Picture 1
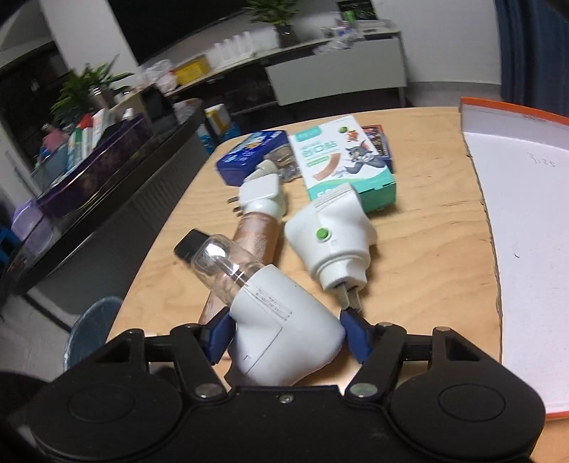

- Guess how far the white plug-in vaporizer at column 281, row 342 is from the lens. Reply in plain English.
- Maybe 10.8 centimetres.
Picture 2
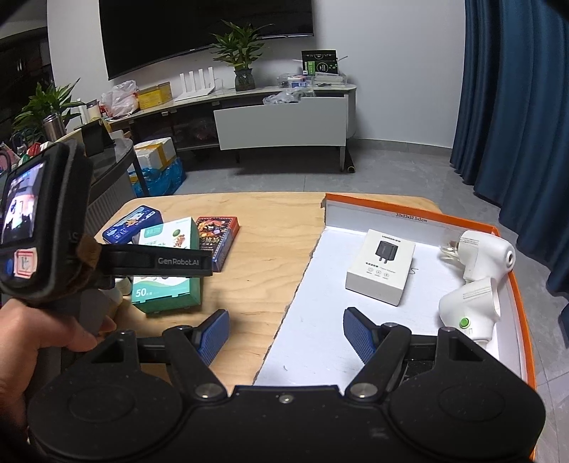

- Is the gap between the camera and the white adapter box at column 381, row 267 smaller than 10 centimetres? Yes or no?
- No.
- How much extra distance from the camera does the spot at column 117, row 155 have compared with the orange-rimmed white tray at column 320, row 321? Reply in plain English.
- I'd say 32.4 centimetres.
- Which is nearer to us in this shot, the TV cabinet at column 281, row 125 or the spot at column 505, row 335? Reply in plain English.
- It looks like the spot at column 505, row 335 is nearer.
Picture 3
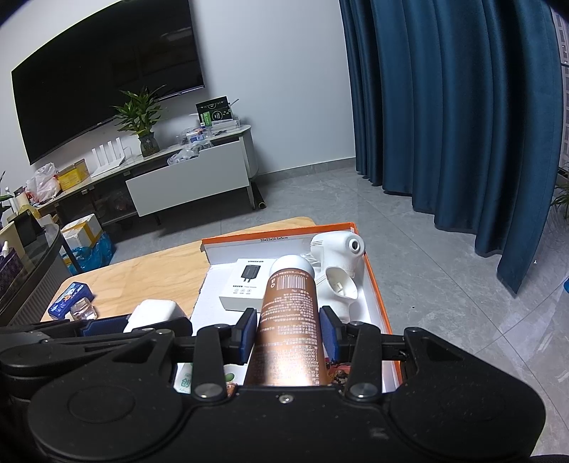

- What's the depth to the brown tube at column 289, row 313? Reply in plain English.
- I'd estimate 13.0 centimetres.
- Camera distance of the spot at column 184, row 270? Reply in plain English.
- Approximately 41.4 centimetres.
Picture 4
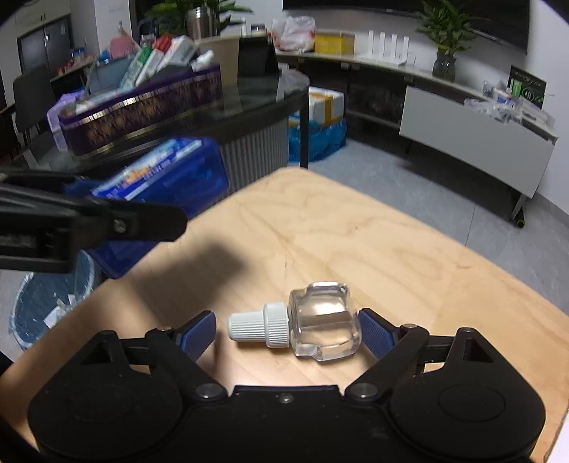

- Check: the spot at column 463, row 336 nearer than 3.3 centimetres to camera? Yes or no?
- No.
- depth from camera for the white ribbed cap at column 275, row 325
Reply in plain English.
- The camera is 14.2 centimetres from the white ribbed cap at column 275, row 325.
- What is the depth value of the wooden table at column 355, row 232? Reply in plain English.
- 23.3 centimetres from the camera.
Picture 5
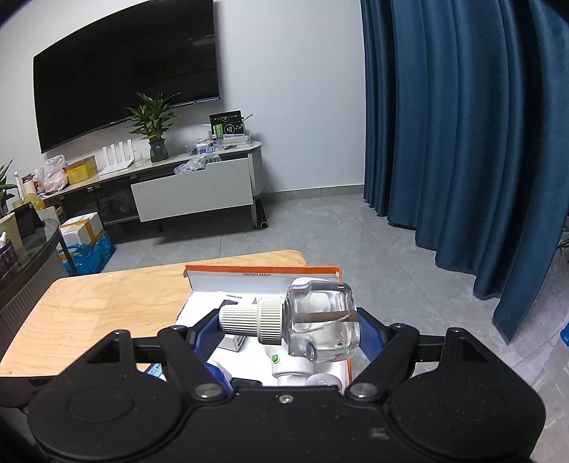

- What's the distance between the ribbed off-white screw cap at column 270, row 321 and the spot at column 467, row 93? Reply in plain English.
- Estimated: 103.0 centimetres.
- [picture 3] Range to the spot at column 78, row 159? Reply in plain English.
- Roughly 129.1 centimetres.
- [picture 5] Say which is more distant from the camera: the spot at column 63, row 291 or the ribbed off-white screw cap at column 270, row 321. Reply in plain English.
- The spot at column 63, row 291 is the more distant one.
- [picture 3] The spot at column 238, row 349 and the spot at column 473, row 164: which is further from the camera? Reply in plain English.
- The spot at column 473, row 164, by depth.
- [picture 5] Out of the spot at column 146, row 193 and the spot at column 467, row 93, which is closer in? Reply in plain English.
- Should be the spot at column 467, row 93.
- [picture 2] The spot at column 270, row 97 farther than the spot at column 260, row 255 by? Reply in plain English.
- Roughly 75.2 centimetres.
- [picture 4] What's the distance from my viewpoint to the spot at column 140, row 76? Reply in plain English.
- Approximately 35.5 centimetres.
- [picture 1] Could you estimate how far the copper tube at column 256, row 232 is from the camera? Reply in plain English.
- Estimated at 18.9 centimetres.
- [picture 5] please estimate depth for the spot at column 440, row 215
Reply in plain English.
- Somewhere near 105.0 centimetres.
